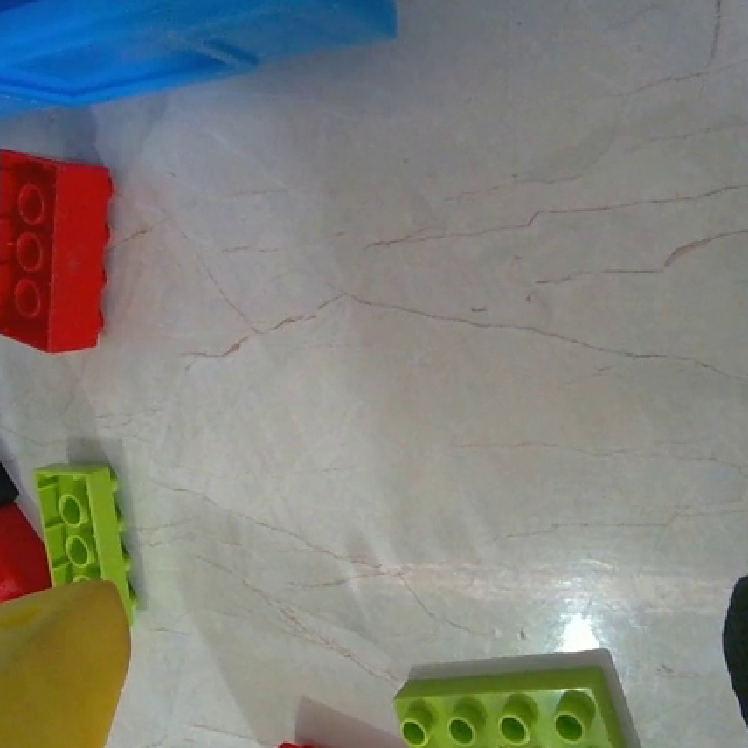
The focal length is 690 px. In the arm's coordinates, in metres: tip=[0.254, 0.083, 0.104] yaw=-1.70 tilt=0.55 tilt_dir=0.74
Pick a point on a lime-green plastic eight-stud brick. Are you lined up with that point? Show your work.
Lime-green plastic eight-stud brick: pixel (519, 722)
Where the gripper would land: (581, 452)
Gap right in the picture ≈ -0.014 m
Gap up in the picture ≈ -0.076 m
Picture right, in the arm's axes = (cos(yaw), sin(yaw)) = (cos(-1.70), sin(-1.70)) = (-0.129, -0.992)
Picture up, in the arm's axes = (-sin(yaw), cos(yaw)) = (0.992, -0.129)
Move = gap right × picture right + gap up × picture up = -0.014 × (-0.129, -0.992) + (-0.076) × (0.992, -0.129) = (-0.074, 0.024) m
Goal = tip + move = (0.254, 0.083) + (-0.074, 0.024) = (0.180, 0.107) m
Distance to move = √((-0.074)² + 0.024²) = 0.078 m
Lined up (within 0.02 m)? 0.078 ≥ 0.02, so no
